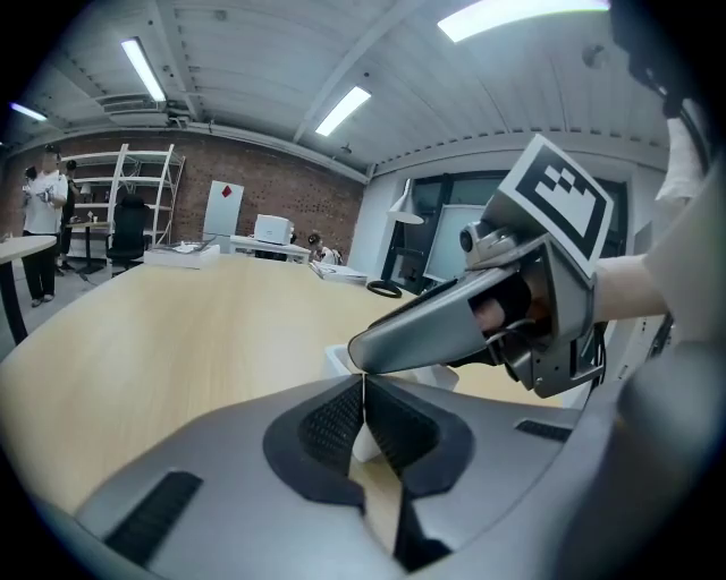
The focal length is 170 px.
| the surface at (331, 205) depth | 3.69 meters |
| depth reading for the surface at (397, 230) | 3.40 meters |
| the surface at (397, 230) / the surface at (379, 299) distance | 3.19 meters |
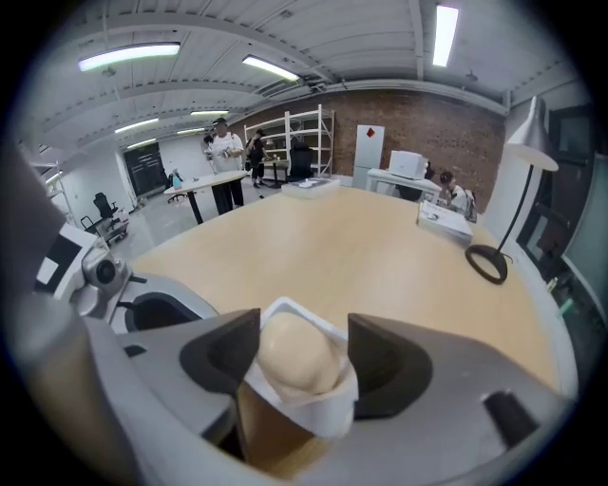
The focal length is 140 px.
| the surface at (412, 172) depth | 1.15 meters |
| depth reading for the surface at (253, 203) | 0.55 meters |
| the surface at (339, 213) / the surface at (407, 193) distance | 2.62 meters |
